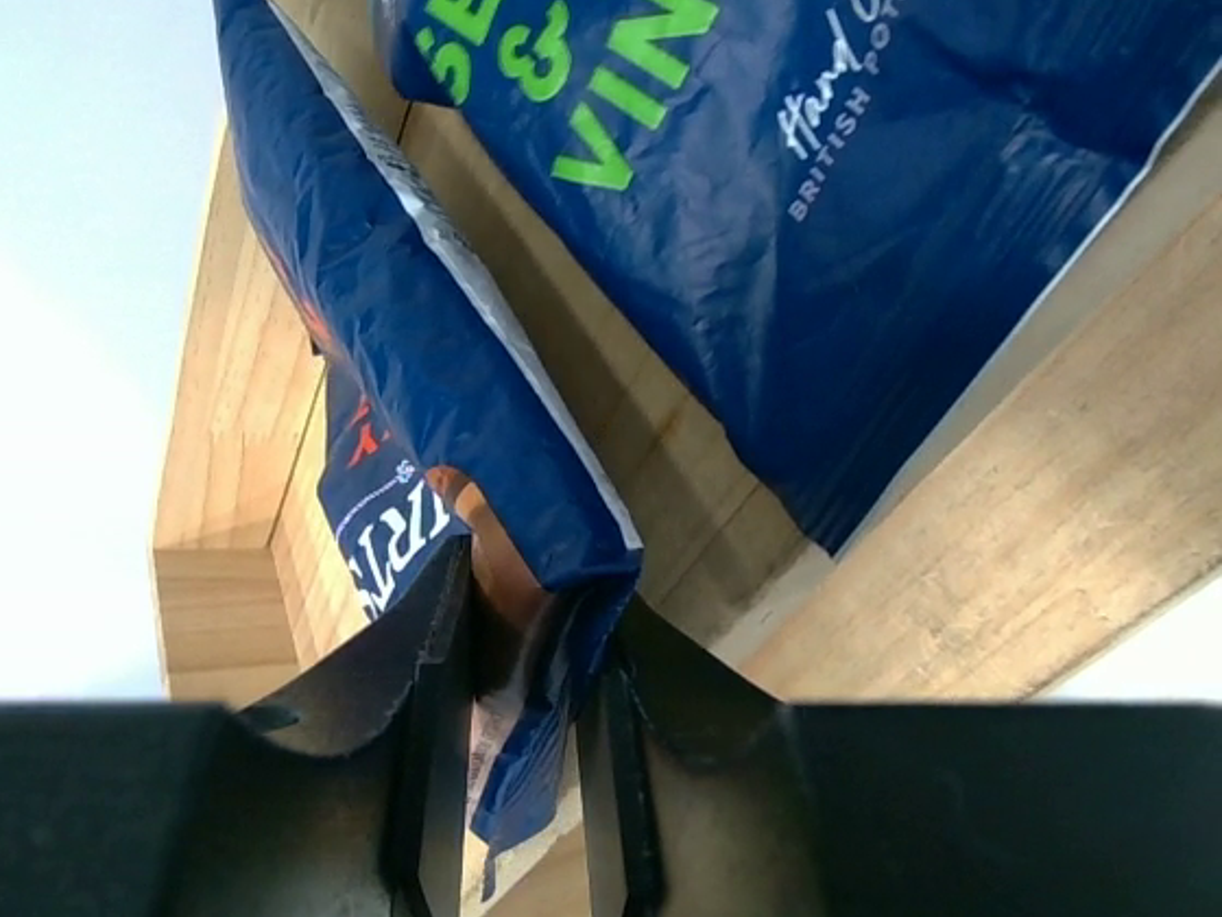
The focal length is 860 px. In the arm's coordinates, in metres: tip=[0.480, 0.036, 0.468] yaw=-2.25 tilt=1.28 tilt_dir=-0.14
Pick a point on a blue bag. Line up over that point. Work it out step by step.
Blue bag: at (821, 143)
Going straight down, the gripper lands at: (1182, 542)
Error right in the picture: about 0.061 m (as if seen from straight overhead; perspective puts the point's pixel left of the landing spot)
Error up in the picture: about 0.053 m
Picture right, in the arm's axes = (cos(yaw), sin(yaw)) = (cos(-2.25), sin(-2.25)) = (-0.628, -0.778)
Picture up, in the arm's axes = (-sin(yaw), cos(yaw)) = (0.778, -0.628)
Move = error right * picture right + error up * picture up = 0.061 * (-0.628, -0.778) + 0.053 * (0.778, -0.628) = (0.003, -0.081) m
Target = tip + move = (0.480, 0.036) + (0.003, -0.081) = (0.483, -0.045) m
Length of the move = sqrt(0.003^2 + (-0.081)^2) = 0.081 m
Lined up before the move (within 0.02 m)? 0.081 >= 0.02, so no
